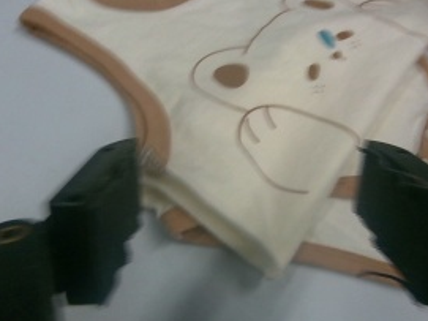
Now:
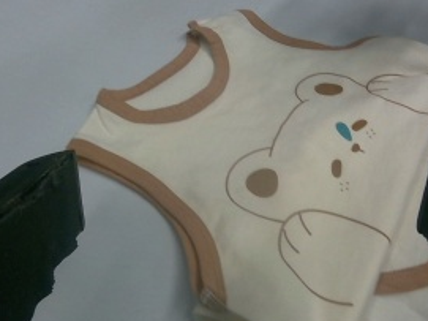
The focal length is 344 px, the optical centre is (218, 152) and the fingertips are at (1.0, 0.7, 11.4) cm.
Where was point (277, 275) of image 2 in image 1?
[230, 156]
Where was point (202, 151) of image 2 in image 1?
[172, 39]
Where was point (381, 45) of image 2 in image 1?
out of view
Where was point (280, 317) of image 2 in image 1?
[225, 191]
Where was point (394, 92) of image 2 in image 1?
[387, 12]
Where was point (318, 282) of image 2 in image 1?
[274, 170]
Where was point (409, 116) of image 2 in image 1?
[399, 34]
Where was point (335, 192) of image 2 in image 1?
[308, 92]
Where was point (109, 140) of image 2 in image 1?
[72, 16]
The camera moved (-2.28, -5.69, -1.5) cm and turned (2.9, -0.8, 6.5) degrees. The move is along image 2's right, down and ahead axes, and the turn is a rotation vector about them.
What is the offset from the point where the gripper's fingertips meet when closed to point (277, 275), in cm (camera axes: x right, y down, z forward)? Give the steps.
Match in image 1: (230, 156)
Lens distortion: small
With the camera's turn undone = (230, 156) rotated by (-2.9, 0.8, -6.5) degrees = (236, 172)
Parallax in y = 172 − 275 = -103 px
Pixels from centre = 172 − 152 = 20 px
Depth = (focal length × move down − pixels from centre × move ahead) / parallax = (344 × (-5.69) − 20 × (-1.5)) / (-103) = (-1957.36 − (-30)) / (-103) = -1927.36 / (-103) = 18.7 cm
Right of the camera = (x − centre x) × depth / focal length = (277 − 218) × 18.7 / 344 = 3.2 cm
Down from the camera = (y − centre y) × depth / focal length = (275 − 152) × 18.7 / 344 = 6.7 cm
From the fingertips = (right, down, depth) − fingertips = (3.2, 6.7, 18.7) − (1.0, 0.7, 11.4) = (2.2, 6.0, 7.3) cm
Between the fingers? no
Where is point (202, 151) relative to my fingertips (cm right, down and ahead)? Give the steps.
Match in image 1: (172, 39)
Lens distortion: small
With the camera's turn undone = (172, 39) rotated by (-2.9, 0.8, -6.5) degrees = (166, 64)
Parallax in y = 64 − 151 = -87 px
Pixels from centre = 64 − 152 = -88 px
Depth = (focal length × move down − pixels from centre × move ahead) / parallax = (344 × (-5.69) − (-88) × (-1.5)) / (-87) = (-1957.36 − 132) / (-87) = -2089.36 / (-87) = 24.0 cm
Right of the camera = (x − centre x) × depth / focal length = (202 − 218) × 24.0 / 344 = -1.1 cm
Down from the camera = (y − centre y) × depth / focal length = (151 − 152) × 24.0 / 344 = -0.1 cm
From the fingertips = (right, down, depth) − fingertips = (-1.1, -0.1, 24.0) − (1.0, 0.7, 11.4) = (-2.1, -0.8, 12.6) cm
Between the fingers? no
